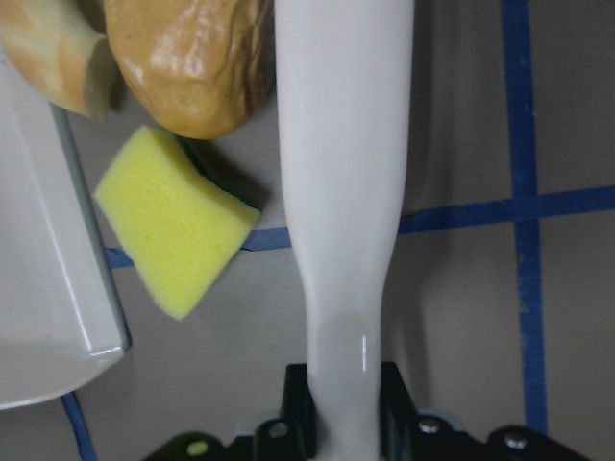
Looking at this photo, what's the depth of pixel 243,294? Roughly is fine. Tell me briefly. Pixel 243,294 lies at roughly 207 mm from the camera.
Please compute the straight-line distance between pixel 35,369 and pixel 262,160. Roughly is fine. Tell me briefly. Pixel 262,160 lies at a distance from pixel 35,369 of about 167 mm.
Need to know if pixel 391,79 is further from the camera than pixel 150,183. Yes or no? No
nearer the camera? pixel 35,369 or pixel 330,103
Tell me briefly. Between pixel 35,369 and pixel 330,103, the one that comes first in depth is pixel 330,103.
